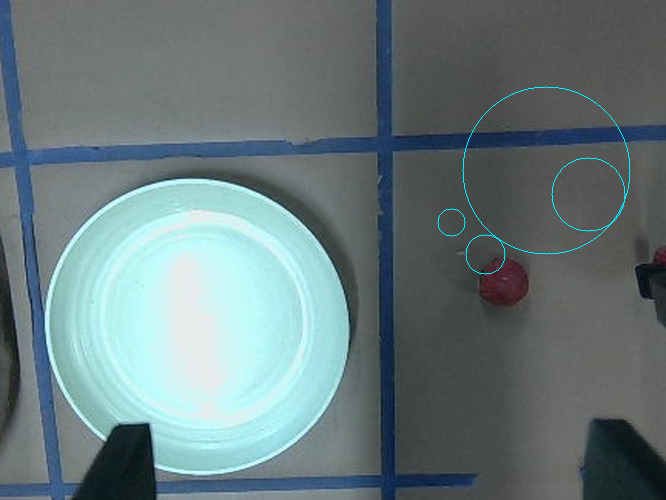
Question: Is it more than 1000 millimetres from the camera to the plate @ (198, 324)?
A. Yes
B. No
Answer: B

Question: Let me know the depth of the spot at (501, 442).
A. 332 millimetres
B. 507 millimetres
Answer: B

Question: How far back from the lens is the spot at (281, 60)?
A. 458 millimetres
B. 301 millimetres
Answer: A

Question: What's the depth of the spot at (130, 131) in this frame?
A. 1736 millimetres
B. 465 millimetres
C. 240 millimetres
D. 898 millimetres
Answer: B

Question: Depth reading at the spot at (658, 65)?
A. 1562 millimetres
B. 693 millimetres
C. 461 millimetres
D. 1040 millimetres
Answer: C

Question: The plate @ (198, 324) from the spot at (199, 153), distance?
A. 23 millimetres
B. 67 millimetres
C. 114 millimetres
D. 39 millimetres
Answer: C

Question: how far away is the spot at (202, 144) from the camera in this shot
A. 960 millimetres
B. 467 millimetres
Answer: B

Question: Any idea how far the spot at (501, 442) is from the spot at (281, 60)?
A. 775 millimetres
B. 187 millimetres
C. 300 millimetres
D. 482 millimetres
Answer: C

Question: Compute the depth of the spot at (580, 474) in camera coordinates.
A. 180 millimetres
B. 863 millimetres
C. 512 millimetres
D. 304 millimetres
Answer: C

